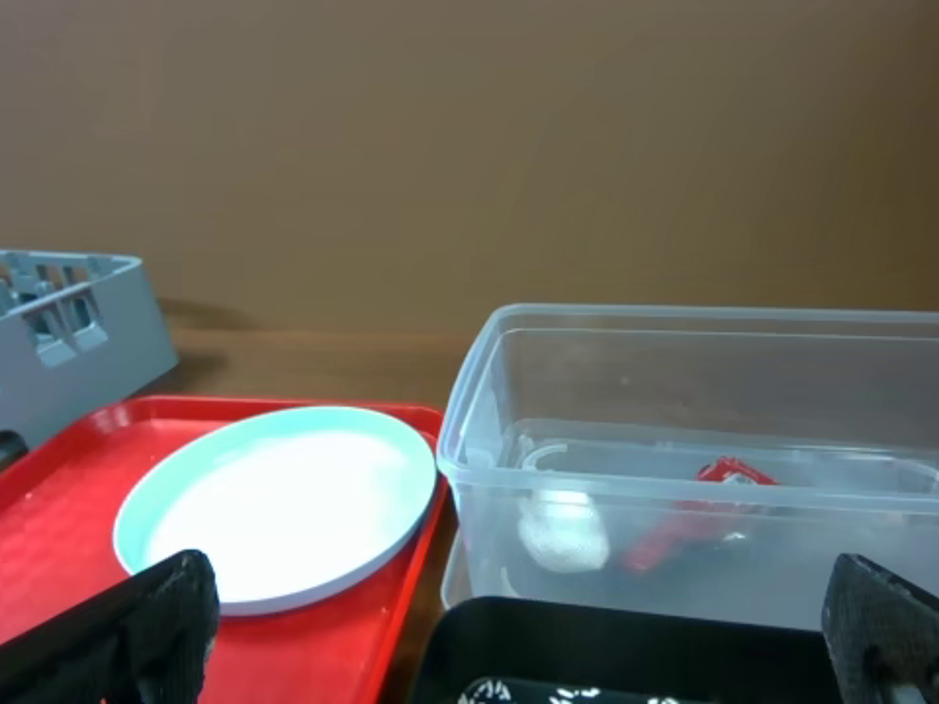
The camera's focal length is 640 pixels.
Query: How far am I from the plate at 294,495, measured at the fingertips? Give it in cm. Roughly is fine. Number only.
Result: 34
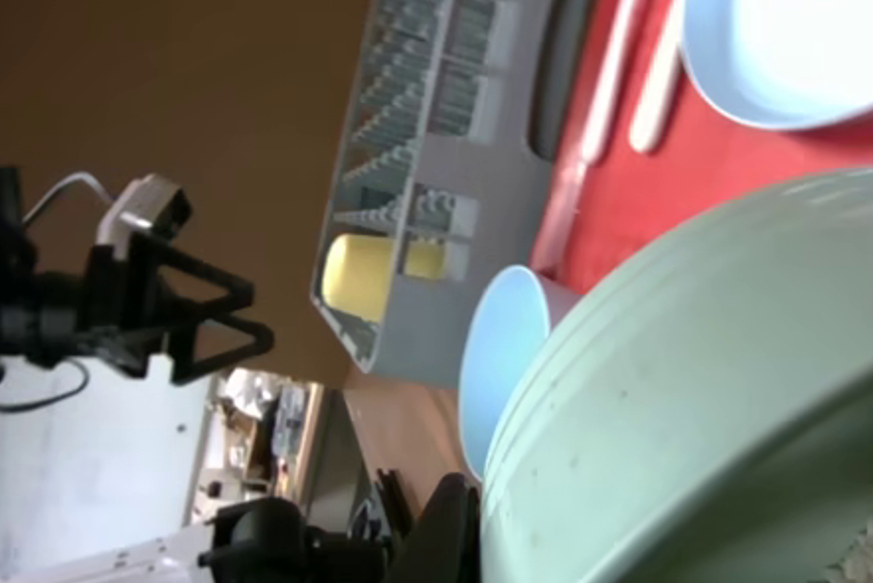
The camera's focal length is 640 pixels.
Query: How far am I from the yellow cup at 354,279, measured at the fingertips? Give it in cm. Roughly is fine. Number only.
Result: 38
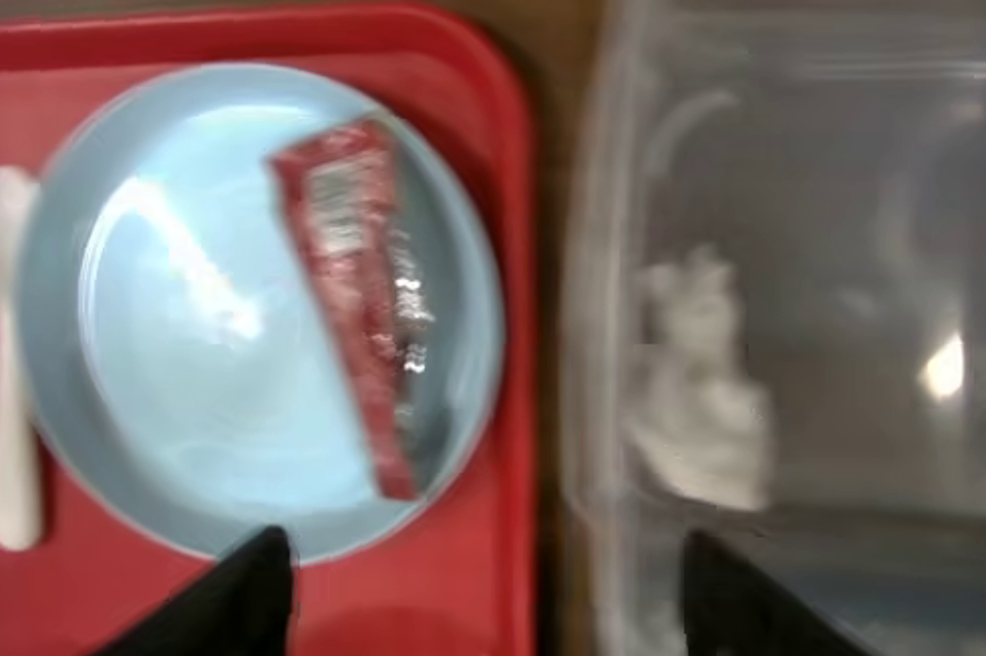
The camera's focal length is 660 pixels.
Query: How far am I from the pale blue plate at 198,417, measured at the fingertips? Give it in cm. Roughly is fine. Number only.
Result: 20
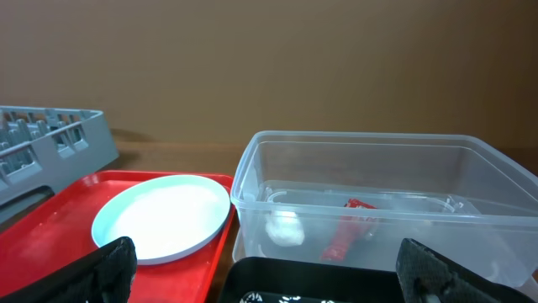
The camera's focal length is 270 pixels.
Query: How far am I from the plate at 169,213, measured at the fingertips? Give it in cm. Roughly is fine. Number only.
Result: 34
